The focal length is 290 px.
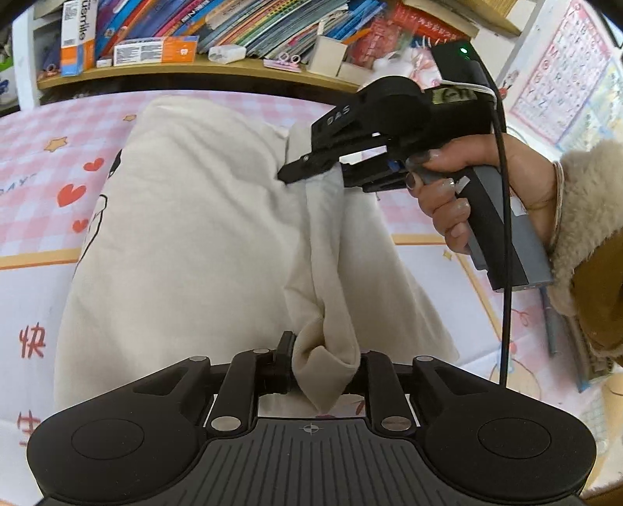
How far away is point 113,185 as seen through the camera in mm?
186

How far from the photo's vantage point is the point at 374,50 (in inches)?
17.65

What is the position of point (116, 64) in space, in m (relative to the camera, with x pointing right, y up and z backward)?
(-0.321, 0.333, -0.306)

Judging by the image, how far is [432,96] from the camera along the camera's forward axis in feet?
0.521

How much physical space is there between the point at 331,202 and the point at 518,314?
290 millimetres

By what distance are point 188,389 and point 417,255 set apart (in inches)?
10.94

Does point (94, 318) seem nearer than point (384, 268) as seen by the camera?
Yes

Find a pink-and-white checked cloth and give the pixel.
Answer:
[242, 105]

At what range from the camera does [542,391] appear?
0.251 meters

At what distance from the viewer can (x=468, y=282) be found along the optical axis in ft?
1.007

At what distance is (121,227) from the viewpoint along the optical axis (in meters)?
0.170

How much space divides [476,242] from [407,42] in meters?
0.522

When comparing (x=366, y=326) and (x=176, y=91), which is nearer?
(x=366, y=326)

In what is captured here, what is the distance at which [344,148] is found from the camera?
0.203 metres

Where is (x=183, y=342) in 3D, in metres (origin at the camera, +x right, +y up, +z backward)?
(-0.071, -0.041, -0.145)

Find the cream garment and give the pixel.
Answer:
(186, 242)

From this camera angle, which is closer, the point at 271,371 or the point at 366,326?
the point at 271,371

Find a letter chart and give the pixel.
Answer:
(565, 90)

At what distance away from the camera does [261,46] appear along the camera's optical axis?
41.2cm

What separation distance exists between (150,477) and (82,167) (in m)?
0.328

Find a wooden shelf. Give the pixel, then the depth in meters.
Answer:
(163,72), 0.351 meters
